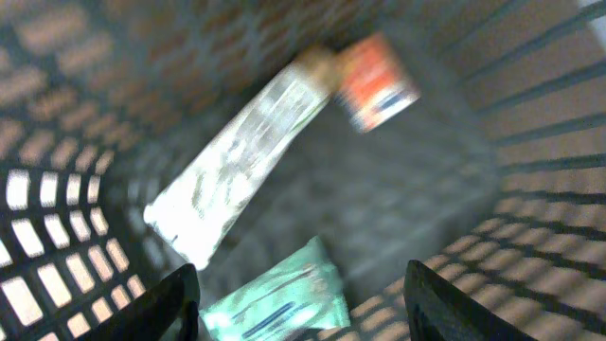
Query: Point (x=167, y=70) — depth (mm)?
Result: I'd estimate 197 millimeters.
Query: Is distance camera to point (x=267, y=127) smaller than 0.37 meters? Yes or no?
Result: yes
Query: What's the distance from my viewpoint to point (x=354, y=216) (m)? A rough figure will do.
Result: Around 0.31 meters.
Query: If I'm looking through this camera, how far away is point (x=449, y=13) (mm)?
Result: Looks like 273 millimeters.
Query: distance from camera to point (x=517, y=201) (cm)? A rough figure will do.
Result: I'd estimate 30 centimeters.
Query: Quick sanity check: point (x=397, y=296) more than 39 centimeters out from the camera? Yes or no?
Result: no
